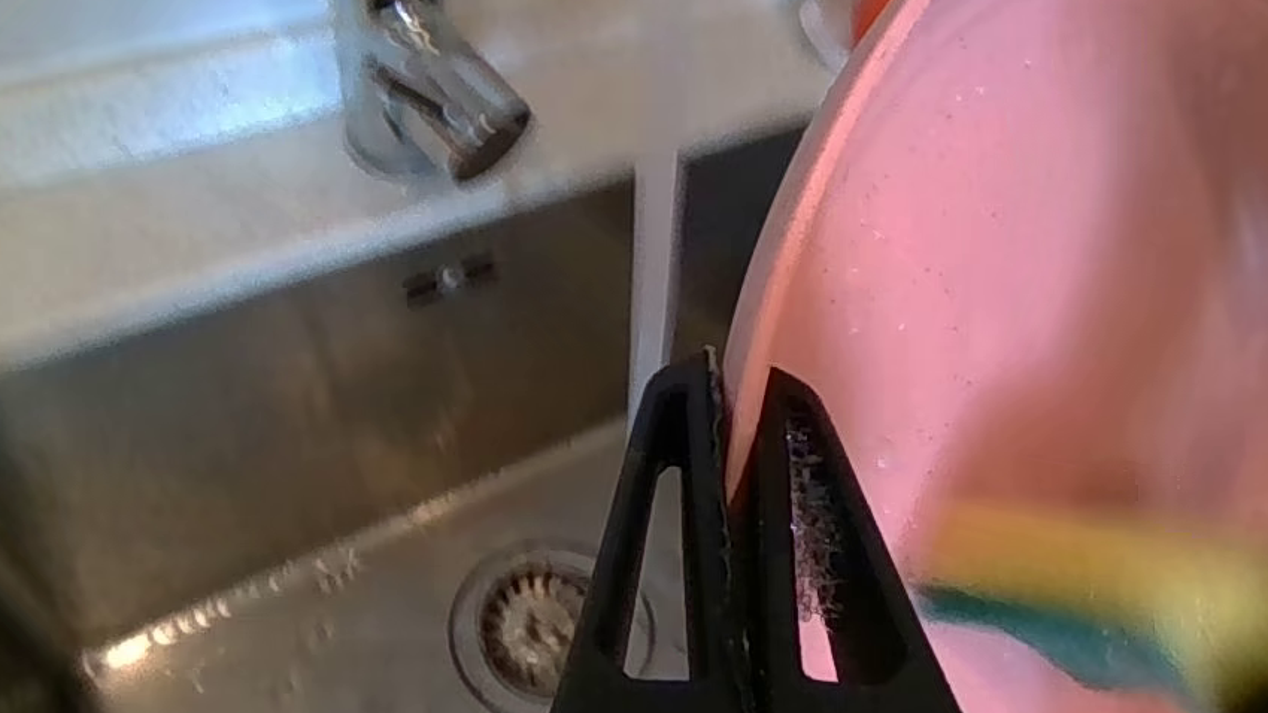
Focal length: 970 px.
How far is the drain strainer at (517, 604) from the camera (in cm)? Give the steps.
True size ≈ 9.9 cm
Endpoints: (486, 705), (537, 545)
Size in the image = √((537 - 486)² + (705 - 545)²) = 168 px
Depth = focal length · true size / size in the image = 970 · 9.9 / 168 = 57.2 cm
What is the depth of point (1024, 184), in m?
0.157
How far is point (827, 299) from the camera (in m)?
0.139
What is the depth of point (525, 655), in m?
0.533
